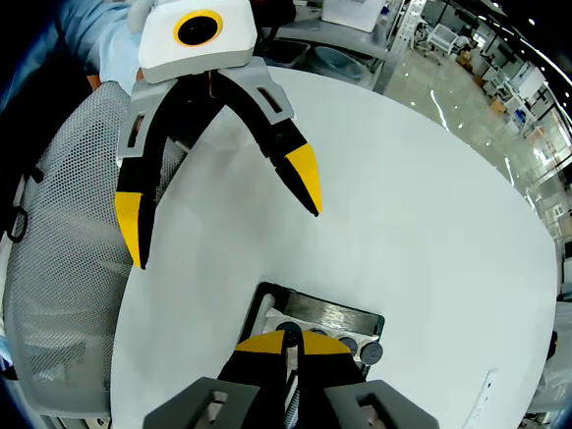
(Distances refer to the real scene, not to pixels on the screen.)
(1) What is the Euclidean distance between the point at <210, 370> and the point at <223, 59>?
Solution: 0.26 m
(2) So how far away from us is the point at <223, 59> in this picture?
Solution: 0.09 m
(3) how far away is the point at <349, 293> from the point at <147, 354>
Solution: 0.24 m
(4) Tell me the distance from the viewpoint to the point at <349, 293>.
Solution: 0.19 m
(5) What's the distance from my viewpoint to the point at <247, 294>?
Solution: 0.19 m
